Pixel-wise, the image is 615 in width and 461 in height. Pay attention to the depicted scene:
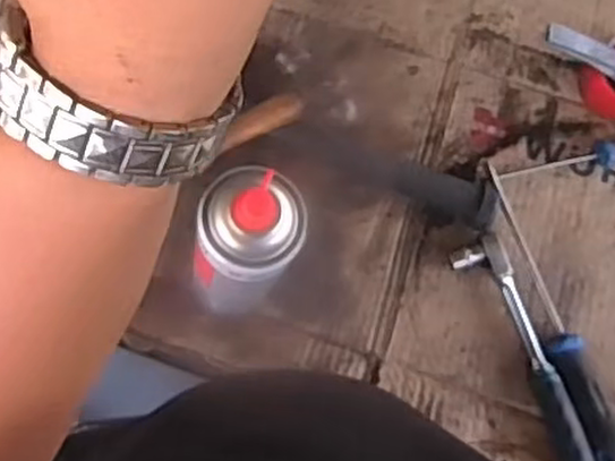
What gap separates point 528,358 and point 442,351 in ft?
0.21

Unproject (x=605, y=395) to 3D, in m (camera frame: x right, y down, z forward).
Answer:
(0.227, 0.125, 0.699)

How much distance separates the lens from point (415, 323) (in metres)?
0.68

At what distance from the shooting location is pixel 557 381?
672 millimetres

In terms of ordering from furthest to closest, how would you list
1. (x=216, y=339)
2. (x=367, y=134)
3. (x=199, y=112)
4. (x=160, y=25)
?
(x=367, y=134), (x=216, y=339), (x=199, y=112), (x=160, y=25)

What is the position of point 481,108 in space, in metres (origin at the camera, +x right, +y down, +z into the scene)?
(0.149, -0.109, 0.730)

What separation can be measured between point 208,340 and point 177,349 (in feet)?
0.09

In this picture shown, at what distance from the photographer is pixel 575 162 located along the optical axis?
0.73m

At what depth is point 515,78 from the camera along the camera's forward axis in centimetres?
74.0

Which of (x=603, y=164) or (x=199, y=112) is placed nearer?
(x=199, y=112)

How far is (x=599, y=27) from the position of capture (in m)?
0.76

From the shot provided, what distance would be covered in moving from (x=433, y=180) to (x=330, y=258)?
11.1 cm

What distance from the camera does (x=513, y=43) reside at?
0.74 m

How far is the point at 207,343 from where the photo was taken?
2.121 ft

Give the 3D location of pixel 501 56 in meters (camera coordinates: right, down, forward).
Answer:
(0.170, -0.157, 0.741)

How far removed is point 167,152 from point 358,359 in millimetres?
510

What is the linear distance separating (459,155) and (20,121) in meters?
0.58

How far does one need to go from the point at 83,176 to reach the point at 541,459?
0.57 metres

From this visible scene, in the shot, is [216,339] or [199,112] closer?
[199,112]

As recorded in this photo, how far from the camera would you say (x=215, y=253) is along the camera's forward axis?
48.7cm

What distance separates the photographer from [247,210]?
462mm

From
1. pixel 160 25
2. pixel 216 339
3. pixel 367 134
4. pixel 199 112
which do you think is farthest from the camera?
pixel 367 134

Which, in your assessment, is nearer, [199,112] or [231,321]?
[199,112]
